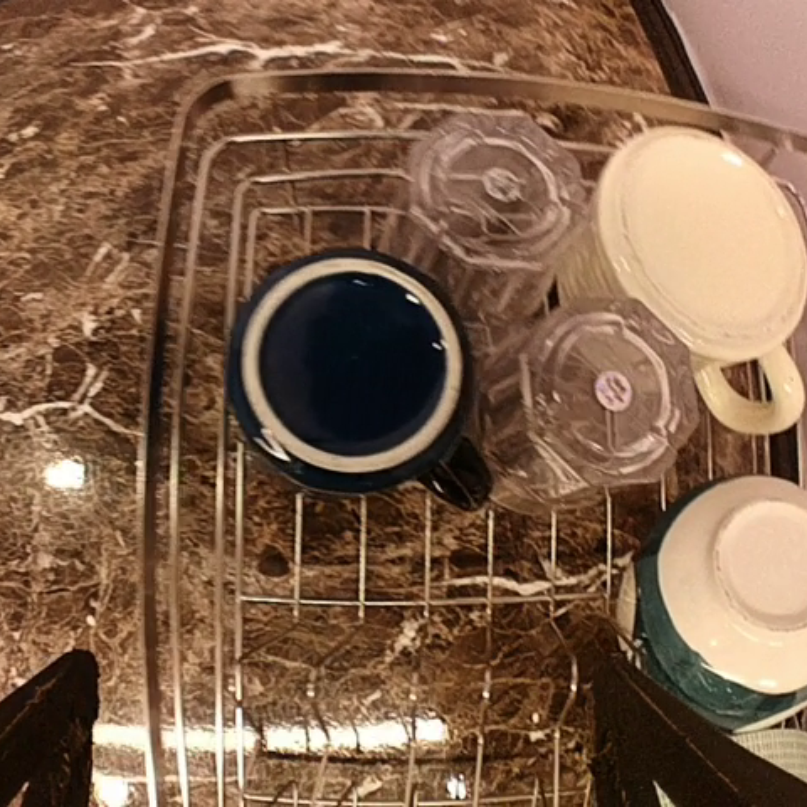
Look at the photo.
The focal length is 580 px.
direction to move the cream mug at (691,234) to reach the dark blue cup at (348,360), left or right: left
the cream mug is the destination; in depth from the camera, the dish rack at (382,651) goes closer
Vertical direction in the photo, the cream mug to the dark blue cup: down.
To reach the dish rack at (382,651), the cream mug would have to move horizontally in the image, toward the left.
The vertical direction in the picture that takes the dish rack at (382,651) to the cream mug is up.
Pushing the dish rack at (382,651) to the dark blue cup moves it, in depth from the camera, closer
